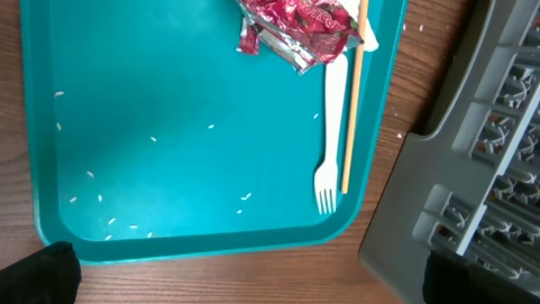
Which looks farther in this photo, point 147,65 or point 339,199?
point 339,199

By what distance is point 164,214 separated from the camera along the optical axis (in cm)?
32.7

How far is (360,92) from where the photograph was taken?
353 mm

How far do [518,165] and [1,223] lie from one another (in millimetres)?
530

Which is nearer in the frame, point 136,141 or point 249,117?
point 136,141

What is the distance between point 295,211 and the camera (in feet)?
1.241

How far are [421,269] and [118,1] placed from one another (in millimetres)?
359

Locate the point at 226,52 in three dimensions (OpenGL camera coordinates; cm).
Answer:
(-3.6, 8.2, -29.4)

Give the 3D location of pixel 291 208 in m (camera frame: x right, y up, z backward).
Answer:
(0.021, -0.056, -0.375)

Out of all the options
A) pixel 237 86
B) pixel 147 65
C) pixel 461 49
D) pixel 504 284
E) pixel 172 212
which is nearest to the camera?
pixel 504 284

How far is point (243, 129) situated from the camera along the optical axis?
0.324 m

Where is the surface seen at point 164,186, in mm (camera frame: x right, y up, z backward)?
(-93, -30, -317)

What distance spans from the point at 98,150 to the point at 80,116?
0.102ft

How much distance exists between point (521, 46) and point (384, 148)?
15.1cm

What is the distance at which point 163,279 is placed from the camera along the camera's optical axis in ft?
1.174

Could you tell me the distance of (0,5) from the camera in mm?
231

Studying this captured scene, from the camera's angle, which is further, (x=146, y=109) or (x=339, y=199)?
(x=339, y=199)

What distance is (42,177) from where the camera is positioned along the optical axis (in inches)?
10.53

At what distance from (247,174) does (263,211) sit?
46mm

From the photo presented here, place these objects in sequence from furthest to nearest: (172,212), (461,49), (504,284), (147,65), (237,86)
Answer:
1. (461,49)
2. (172,212)
3. (237,86)
4. (147,65)
5. (504,284)

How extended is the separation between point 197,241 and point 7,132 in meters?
0.181

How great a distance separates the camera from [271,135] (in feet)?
1.102

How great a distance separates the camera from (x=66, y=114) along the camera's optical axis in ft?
0.878
